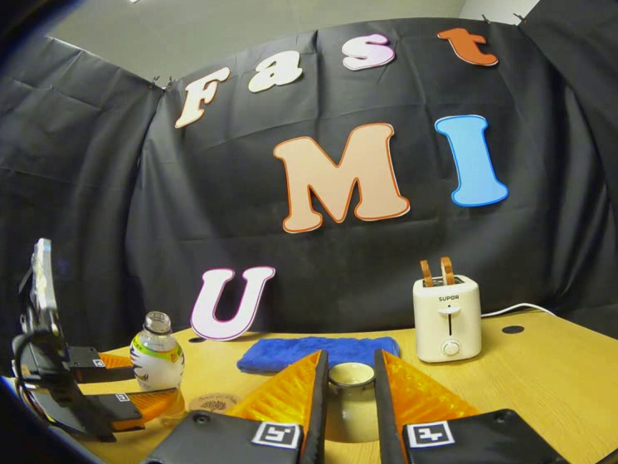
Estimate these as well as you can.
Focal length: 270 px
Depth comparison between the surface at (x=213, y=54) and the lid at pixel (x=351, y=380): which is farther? The surface at (x=213, y=54) is the more distant one.
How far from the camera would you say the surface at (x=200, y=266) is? Somewhere near 867 mm.
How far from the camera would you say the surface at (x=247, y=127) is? The depth is 902 mm.
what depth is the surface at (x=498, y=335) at Around 438 mm.
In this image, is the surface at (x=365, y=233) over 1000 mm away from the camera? no
